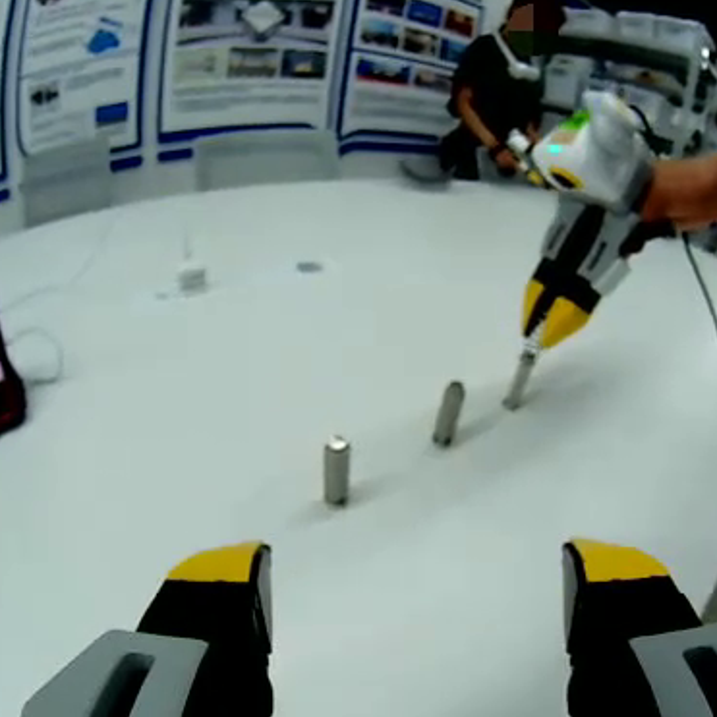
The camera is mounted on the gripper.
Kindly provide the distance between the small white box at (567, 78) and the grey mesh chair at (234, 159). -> They're about 239.8 centimeters apart.
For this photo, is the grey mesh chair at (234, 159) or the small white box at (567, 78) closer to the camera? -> It's the grey mesh chair.
